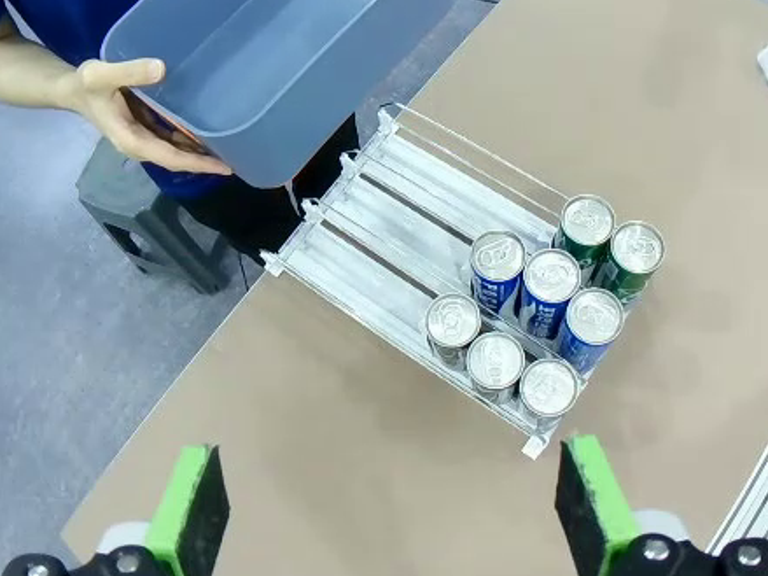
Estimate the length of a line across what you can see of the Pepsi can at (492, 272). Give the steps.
Real span ≈ 4.4 cm
Edge pixels: (473, 272), (522, 272)
Apparent span = 522 - 473 = 49 px
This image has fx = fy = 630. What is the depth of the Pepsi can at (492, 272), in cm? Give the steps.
Distance = focal length · real span / apparent span = 630 · 4.4 / 49 = 56.6 cm
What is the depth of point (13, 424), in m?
1.637
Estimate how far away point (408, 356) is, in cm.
68.6
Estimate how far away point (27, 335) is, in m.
1.748
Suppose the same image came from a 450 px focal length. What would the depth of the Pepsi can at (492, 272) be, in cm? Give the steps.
Distance = focal length · real span / apparent span = 450 · 4.4 / 49 = 40.4 cm
